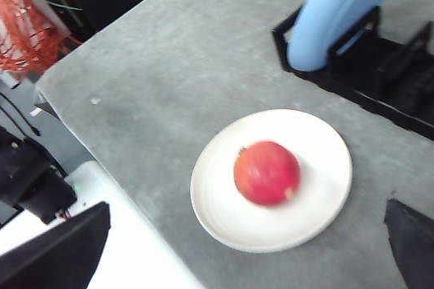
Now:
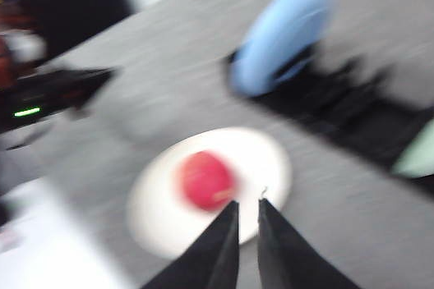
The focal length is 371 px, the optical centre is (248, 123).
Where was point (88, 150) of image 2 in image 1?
[134, 133]
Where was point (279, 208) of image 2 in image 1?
[346, 199]
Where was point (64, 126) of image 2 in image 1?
[108, 108]
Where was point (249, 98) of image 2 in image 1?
[304, 73]
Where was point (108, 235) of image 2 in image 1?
[163, 225]
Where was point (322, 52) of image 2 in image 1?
[383, 16]
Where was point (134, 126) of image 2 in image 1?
[179, 106]
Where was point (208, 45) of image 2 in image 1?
[251, 13]
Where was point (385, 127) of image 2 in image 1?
out of view
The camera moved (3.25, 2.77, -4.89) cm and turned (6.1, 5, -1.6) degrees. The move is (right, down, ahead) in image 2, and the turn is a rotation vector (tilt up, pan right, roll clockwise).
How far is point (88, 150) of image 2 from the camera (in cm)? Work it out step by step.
Same point in image 1: (134, 133)
Lens distortion: small
With the camera's turn undone = (134, 133) rotated by (-6.1, -5, 1.6) degrees = (96, 170)
Disparity in y = 170 - 150 = 20 px
Pixels from centre = 170 - 123 = 47 px
Depth = (focal length × move down - pixels from centre × move ahead) / disparity = (371 × 2.77 - 47 × (-4.89)) / 20 = (1027.67 - (-229.83)) / 20 = 1257.5 / 20 = 62.9 cm
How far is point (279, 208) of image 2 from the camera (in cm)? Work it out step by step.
Same point in image 1: (346, 199)
Lens distortion: small
With the camera's turn undone = (346, 199) rotated by (-6.1, -5, 1.6) degrees = (312, 242)
Disparity in y = 242 - 208 = 34 px
Pixels from centre = 242 - 123 = 119 px
Depth = (focal length × move down - pixels from centre × move ahead) / disparity = (371 × 2.77 - 119 × (-4.89)) / 34 = (1027.67 - (-581.91)) / 34 = 1609.58 / 34 = 47.3 cm
